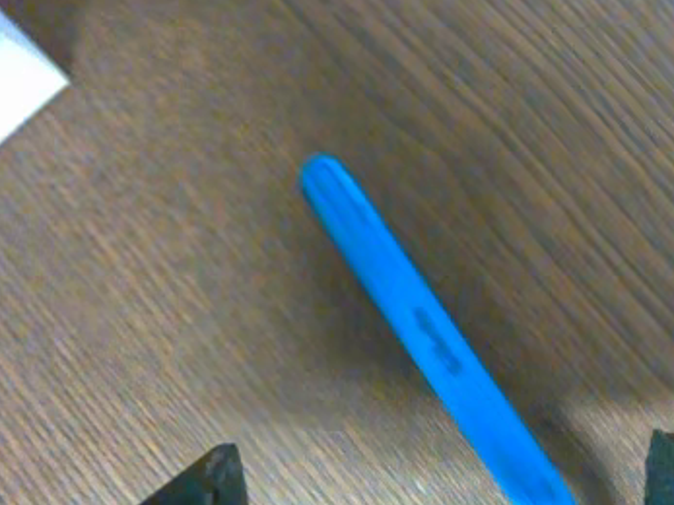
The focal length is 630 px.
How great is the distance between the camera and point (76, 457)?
0.139m

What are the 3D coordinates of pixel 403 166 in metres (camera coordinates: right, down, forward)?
(0.015, -0.019, 0.140)

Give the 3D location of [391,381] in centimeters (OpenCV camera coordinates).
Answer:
(1.2, 2.7, 13.4)

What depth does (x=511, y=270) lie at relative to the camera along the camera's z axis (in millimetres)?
134

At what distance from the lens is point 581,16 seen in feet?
0.459

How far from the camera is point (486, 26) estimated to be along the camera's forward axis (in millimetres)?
142

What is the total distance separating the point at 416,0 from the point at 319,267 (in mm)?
66

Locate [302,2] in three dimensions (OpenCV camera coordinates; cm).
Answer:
(-0.8, -5.8, 14.7)

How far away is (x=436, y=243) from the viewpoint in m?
0.137

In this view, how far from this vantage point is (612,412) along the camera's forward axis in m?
0.128

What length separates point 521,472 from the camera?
111 mm

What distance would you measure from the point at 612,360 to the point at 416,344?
4.5 centimetres

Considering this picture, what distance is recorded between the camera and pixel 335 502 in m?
0.132

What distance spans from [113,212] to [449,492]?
94mm

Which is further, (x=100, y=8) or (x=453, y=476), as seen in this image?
(x=100, y=8)

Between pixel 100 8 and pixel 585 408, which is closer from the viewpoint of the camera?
pixel 585 408

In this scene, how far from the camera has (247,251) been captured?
141mm

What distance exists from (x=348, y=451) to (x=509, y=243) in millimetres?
56

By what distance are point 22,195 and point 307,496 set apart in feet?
0.296
